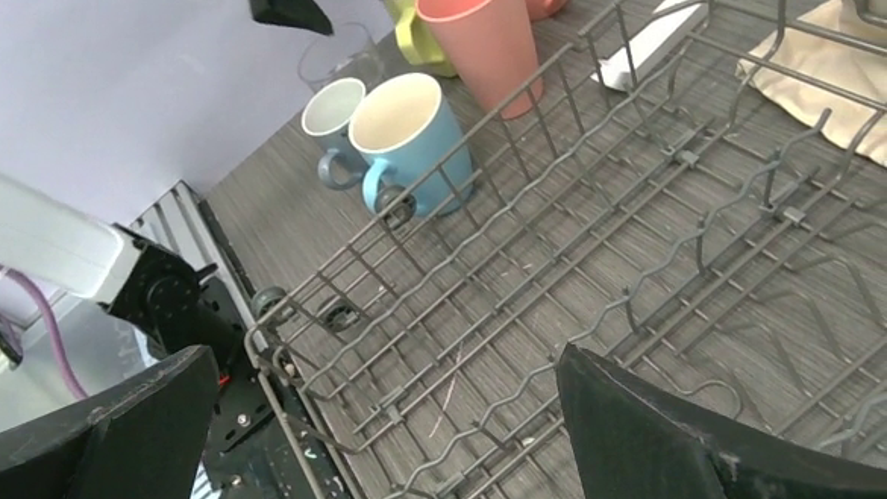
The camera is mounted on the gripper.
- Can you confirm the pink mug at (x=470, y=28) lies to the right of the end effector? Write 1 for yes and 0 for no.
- 1
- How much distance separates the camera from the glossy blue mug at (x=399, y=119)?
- The camera is 503 millimetres from the glossy blue mug at (x=399, y=119).
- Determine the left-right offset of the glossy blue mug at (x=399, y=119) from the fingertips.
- Just about 7 millimetres right.
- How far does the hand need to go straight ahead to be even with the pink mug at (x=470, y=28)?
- Approx. 370 millimetres.
